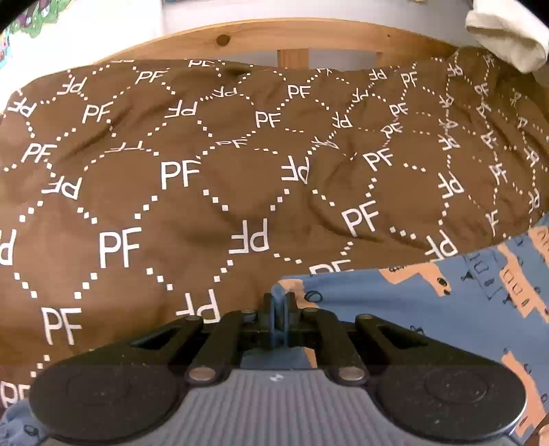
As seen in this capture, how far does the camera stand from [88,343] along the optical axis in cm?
12.0

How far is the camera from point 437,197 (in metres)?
0.197

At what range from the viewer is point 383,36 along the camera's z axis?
0.308 meters

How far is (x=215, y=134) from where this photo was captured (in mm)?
233

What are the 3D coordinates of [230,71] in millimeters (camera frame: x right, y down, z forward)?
(-60, -217, 276)

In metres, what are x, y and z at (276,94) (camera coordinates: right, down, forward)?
(-0.001, -0.180, 0.285)

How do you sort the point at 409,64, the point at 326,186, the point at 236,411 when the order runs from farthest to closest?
the point at 409,64, the point at 326,186, the point at 236,411

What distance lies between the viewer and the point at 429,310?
14.9 centimetres

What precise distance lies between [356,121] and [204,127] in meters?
0.195

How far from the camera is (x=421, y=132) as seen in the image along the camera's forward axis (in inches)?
9.68

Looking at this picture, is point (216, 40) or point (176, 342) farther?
point (216, 40)

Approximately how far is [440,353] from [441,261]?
14.2cm

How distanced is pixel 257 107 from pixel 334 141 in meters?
0.098

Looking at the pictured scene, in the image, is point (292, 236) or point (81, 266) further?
point (292, 236)

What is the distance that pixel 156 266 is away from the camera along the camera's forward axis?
6.20 inches

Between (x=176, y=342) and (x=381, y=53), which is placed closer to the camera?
(x=176, y=342)

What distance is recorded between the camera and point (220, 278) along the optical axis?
0.577 feet

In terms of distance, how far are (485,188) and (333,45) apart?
1.017 feet

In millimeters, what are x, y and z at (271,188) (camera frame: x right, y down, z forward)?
(-4, -39, 200)

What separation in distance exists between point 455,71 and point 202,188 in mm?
434

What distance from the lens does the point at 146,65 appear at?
0.736 ft

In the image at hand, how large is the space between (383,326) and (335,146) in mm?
219

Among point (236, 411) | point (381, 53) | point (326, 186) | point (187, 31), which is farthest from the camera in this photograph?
point (381, 53)
